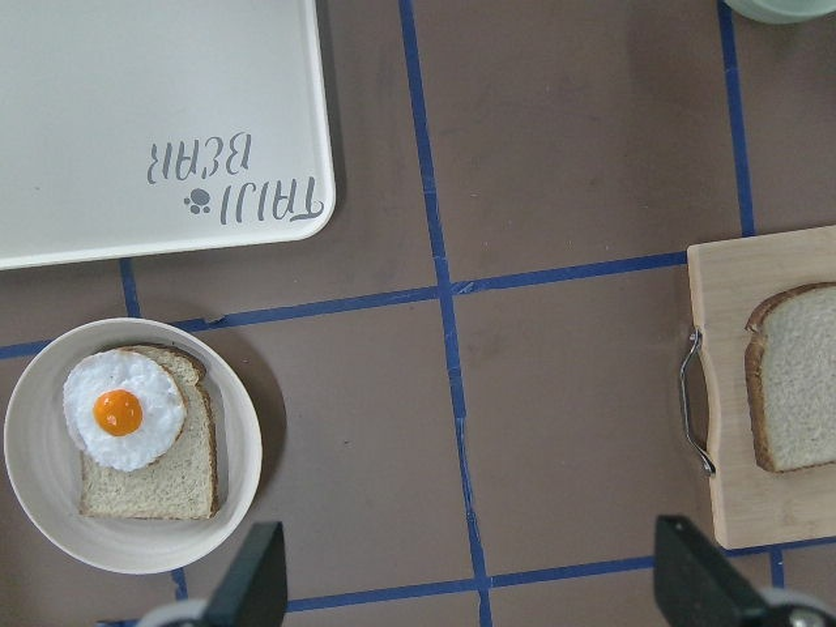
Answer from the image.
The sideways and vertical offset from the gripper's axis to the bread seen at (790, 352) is 26.0 cm right and 0.3 cm up.
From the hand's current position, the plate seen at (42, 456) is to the left.
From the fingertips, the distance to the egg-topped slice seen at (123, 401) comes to 37.3 cm.
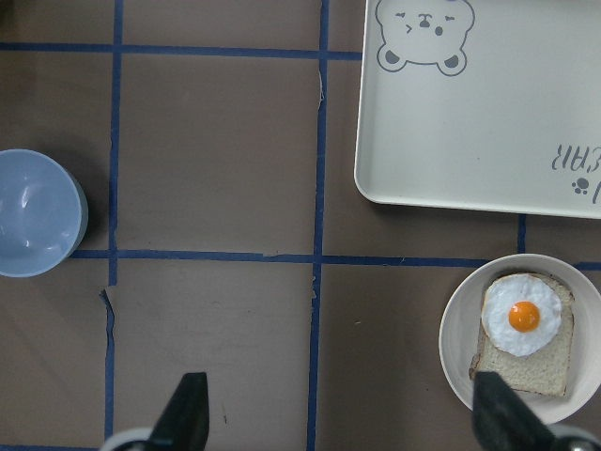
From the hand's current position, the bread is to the right.
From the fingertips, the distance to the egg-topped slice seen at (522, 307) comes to 39.8 cm.
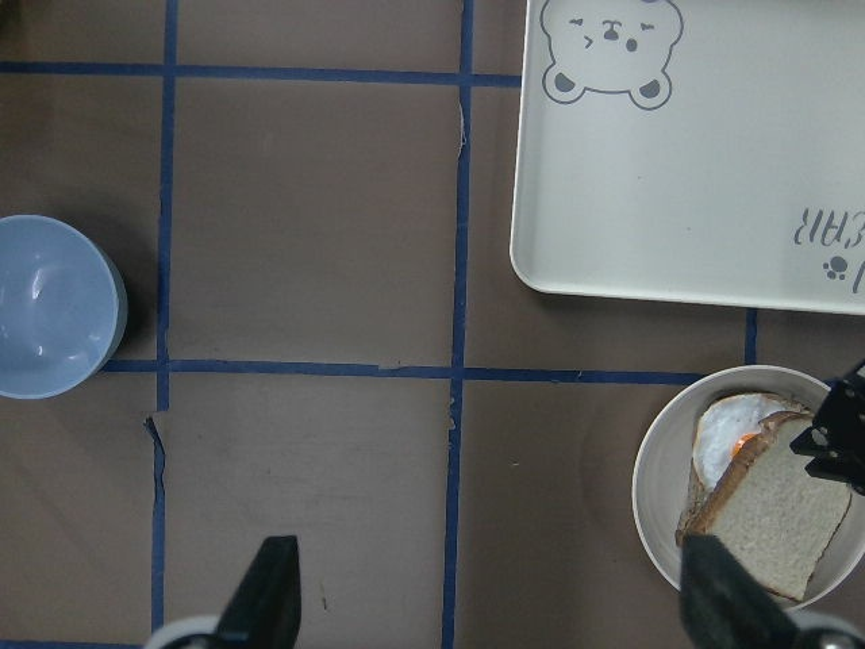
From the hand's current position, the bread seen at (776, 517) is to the right.
